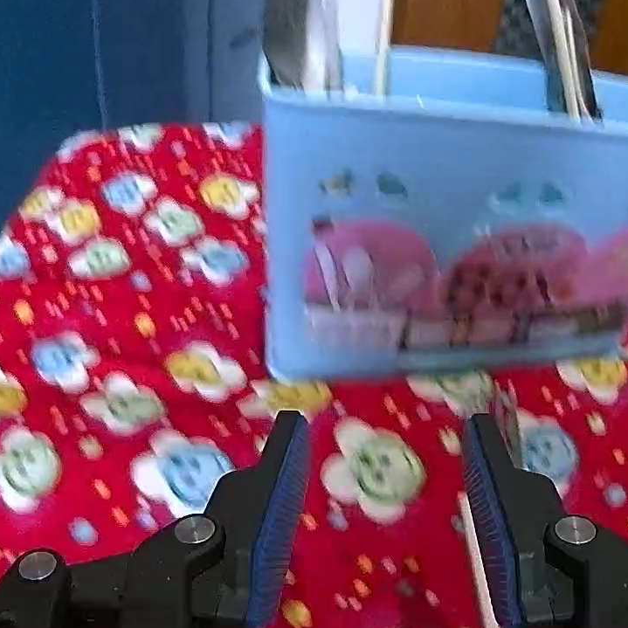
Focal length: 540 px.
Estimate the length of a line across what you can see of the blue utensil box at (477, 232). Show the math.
Real span ≈ 14.2 cm
Opposite edges: (472, 53), (482, 366)
Apparent span = √((482 − 472)² + (366 − 53)²) = 313 px
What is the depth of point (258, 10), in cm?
118.6
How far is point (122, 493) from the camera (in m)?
0.178
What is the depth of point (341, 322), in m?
0.224
